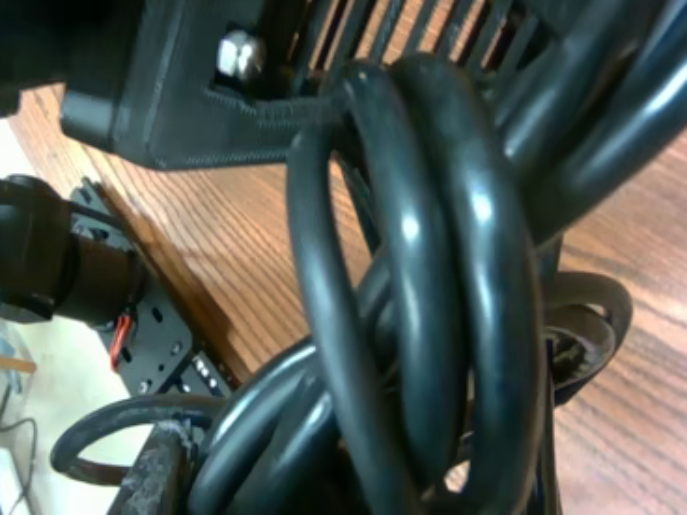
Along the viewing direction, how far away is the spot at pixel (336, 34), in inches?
Roughly 3.5 inches

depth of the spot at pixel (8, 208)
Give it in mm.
Roughly 350 millimeters

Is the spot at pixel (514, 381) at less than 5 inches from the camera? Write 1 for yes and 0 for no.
1

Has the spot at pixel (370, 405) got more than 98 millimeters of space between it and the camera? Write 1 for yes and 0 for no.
0

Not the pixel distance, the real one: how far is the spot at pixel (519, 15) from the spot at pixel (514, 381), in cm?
Roughly 5.4 centimeters

